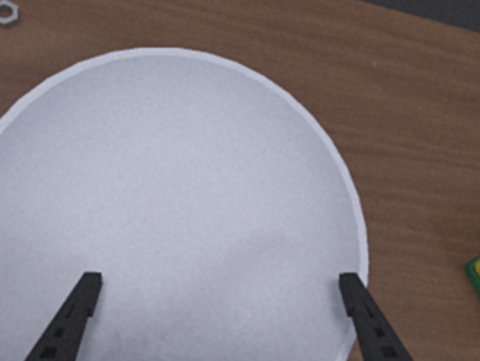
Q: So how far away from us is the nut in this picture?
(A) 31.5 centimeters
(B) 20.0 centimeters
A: B
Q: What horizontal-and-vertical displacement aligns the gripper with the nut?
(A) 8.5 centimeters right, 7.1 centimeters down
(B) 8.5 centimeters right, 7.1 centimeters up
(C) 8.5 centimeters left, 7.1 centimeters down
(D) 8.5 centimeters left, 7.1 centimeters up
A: D
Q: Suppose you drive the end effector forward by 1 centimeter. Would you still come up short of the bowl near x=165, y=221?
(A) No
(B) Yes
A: B
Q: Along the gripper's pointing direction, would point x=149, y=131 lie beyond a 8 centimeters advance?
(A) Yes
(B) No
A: B
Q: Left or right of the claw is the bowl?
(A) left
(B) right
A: A
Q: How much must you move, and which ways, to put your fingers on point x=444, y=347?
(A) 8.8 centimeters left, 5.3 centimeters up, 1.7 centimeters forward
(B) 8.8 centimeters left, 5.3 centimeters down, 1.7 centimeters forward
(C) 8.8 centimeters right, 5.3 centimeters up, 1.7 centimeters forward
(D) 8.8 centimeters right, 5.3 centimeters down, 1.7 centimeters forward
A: D
